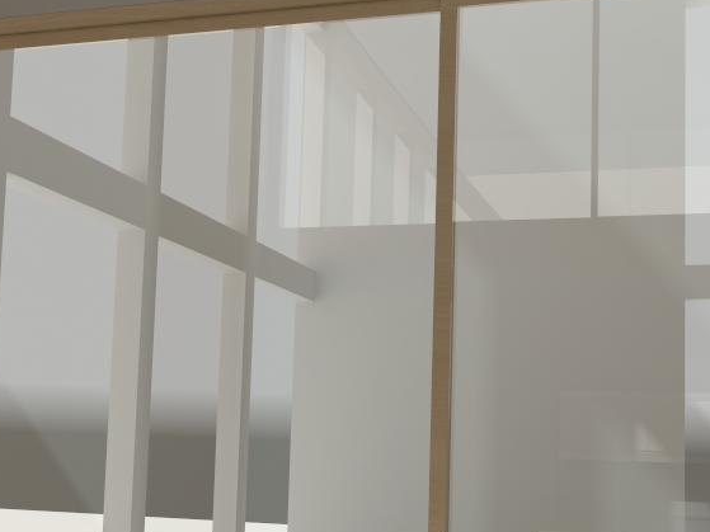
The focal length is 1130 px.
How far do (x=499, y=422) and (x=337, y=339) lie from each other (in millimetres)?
541

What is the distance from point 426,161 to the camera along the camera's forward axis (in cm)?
333

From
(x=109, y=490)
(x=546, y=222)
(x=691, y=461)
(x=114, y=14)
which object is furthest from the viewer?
(x=114, y=14)

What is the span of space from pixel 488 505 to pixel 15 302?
1.67 metres

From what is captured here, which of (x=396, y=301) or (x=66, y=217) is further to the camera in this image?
(x=66, y=217)

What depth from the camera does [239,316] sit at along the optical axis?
3412mm

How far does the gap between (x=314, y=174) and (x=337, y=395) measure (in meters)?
0.67

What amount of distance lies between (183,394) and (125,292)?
0.38 m

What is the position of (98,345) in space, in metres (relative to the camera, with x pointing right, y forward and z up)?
(-0.81, 3.53, -0.25)

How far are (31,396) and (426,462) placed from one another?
1309 mm

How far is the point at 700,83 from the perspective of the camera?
10.2ft

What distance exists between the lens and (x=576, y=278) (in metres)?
3.13

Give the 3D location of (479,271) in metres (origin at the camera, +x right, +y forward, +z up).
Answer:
(0.35, 3.20, -0.02)

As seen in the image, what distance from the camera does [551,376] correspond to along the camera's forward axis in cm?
310

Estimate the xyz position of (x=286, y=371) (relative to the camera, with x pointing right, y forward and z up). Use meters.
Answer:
(-0.20, 3.34, -0.31)

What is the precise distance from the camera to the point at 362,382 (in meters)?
3.27

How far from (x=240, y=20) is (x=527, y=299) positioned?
1271mm

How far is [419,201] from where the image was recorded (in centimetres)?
331

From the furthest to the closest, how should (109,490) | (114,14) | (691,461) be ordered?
(114,14) > (109,490) > (691,461)

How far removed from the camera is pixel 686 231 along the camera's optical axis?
306 centimetres

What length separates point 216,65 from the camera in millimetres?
3573

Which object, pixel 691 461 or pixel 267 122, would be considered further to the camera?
pixel 267 122

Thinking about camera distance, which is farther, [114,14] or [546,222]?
[114,14]
